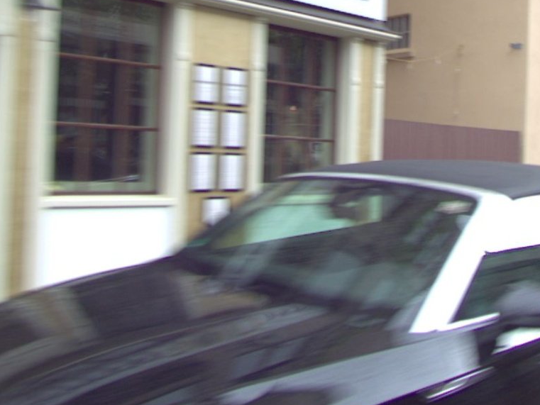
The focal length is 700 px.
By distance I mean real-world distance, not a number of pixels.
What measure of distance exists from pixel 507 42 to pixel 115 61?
6025 mm

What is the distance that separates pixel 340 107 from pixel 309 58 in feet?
2.78

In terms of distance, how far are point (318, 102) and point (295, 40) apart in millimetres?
815

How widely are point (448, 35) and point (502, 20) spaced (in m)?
0.88

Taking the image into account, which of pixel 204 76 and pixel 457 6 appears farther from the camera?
pixel 457 6

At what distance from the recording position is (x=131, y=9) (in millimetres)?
6839

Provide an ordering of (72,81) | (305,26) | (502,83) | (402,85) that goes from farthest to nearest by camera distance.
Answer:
(72,81) → (402,85) → (502,83) → (305,26)

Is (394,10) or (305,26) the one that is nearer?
(305,26)

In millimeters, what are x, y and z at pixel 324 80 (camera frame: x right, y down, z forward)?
(581, -1237, 7342)

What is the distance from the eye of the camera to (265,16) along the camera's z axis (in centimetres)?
613

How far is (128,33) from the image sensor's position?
5534 millimetres

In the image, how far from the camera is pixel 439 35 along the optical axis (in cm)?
1025

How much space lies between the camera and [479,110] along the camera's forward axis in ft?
32.2

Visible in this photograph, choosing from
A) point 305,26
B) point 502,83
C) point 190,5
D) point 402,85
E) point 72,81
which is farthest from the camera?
point 72,81

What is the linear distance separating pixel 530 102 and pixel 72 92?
758 centimetres

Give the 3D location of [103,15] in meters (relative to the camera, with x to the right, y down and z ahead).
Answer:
(-1.71, -1.86, 7.14)

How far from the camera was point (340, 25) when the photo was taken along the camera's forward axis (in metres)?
6.68

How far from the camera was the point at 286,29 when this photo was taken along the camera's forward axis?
259 inches

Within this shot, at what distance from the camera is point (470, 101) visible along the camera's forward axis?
9.93m

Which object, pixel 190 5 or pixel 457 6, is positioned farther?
pixel 457 6

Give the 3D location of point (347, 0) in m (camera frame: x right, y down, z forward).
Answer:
(0.77, -1.92, 6.81)

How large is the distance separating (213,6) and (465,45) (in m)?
5.31

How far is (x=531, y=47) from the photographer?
9.23 meters
